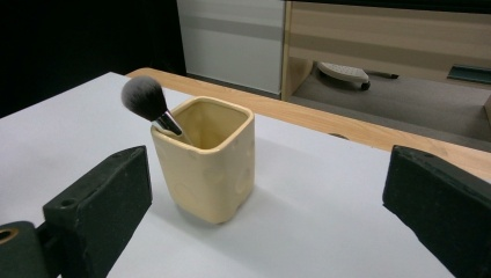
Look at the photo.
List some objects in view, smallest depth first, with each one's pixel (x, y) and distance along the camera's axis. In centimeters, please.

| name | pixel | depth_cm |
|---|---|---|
| black makeup brush | [144, 96] | 20.6 |
| beige ceramic cup | [209, 170] | 21.5 |
| office chair base | [349, 74] | 172.5 |

